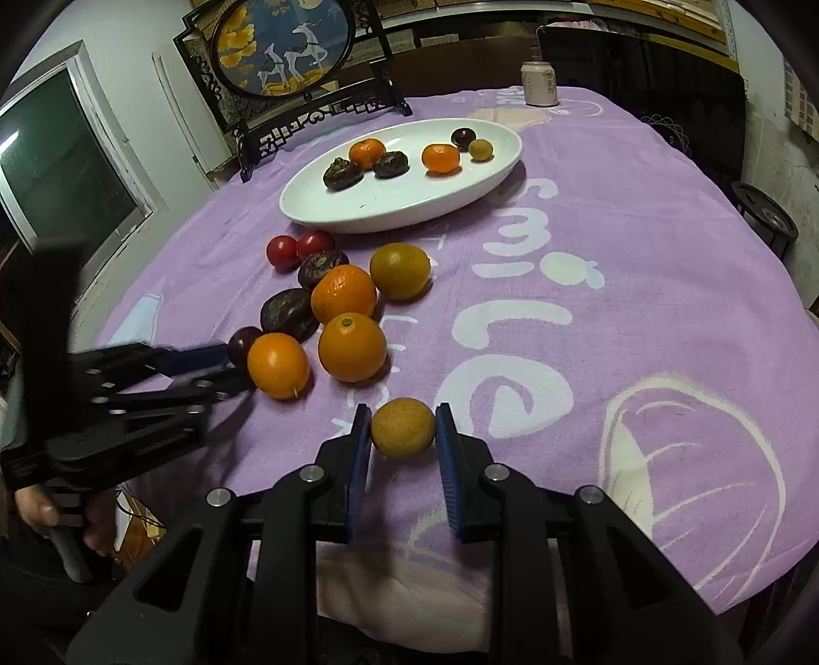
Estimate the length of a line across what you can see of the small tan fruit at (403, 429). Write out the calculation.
Physical size: about 2.2 cm
Endpoints: (403, 398), (403, 458)
Size in the image = 458 - 398 = 60 px
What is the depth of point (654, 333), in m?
0.132
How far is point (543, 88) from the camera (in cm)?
39.3
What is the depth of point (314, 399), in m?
0.170
